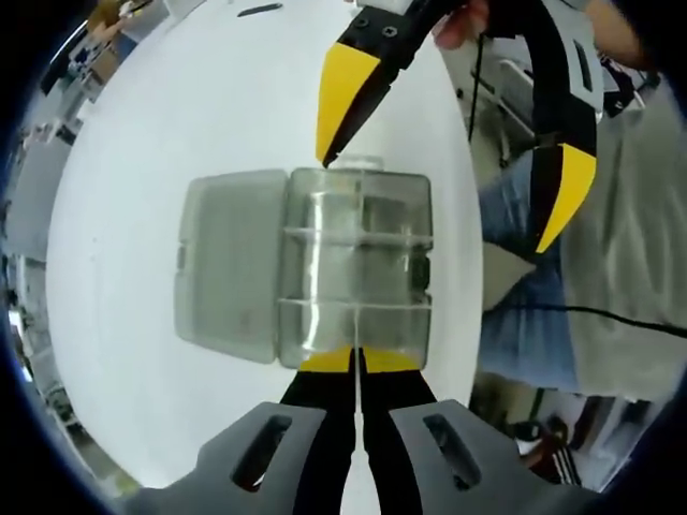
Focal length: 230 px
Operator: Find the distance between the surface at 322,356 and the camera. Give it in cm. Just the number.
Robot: 9.6
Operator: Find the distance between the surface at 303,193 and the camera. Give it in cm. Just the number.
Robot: 20.3
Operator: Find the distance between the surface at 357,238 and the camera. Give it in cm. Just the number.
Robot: 21.8
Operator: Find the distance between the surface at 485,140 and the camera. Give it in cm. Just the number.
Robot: 104.4
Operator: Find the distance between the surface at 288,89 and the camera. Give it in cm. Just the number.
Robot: 24.0
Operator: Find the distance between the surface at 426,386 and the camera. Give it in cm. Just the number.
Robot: 7.0
